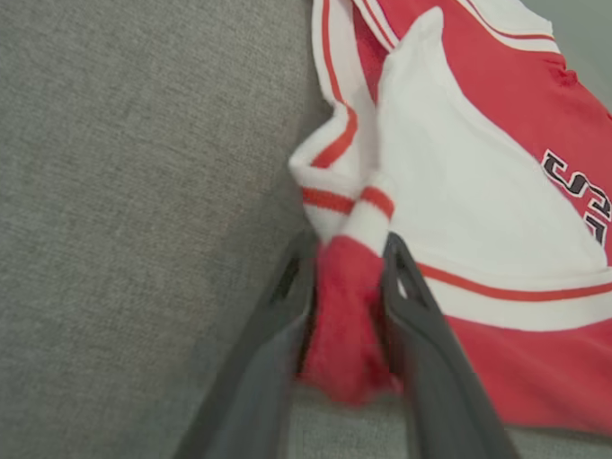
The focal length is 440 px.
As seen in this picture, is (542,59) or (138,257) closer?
(138,257)

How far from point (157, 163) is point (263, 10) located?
8.1cm

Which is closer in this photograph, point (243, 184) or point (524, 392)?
point (243, 184)

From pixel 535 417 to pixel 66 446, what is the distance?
16.1 centimetres

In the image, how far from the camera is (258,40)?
0.160m

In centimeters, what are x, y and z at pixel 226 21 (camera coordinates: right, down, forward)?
(-2.8, -7.4, 15.5)

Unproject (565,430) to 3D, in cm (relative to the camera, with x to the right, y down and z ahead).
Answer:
(12.0, 9.4, 19.4)

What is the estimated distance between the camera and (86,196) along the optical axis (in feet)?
0.383

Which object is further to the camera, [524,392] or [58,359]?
[524,392]

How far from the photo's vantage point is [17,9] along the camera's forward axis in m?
0.121

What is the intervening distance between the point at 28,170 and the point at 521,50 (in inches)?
10.73

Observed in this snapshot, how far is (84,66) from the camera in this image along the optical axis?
0.125m

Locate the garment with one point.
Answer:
[521,92]

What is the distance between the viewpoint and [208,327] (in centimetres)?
12.3

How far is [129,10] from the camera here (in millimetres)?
138

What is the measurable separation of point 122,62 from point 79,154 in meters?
0.033

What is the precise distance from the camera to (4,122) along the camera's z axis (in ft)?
0.367

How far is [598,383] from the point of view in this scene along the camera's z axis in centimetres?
18.2
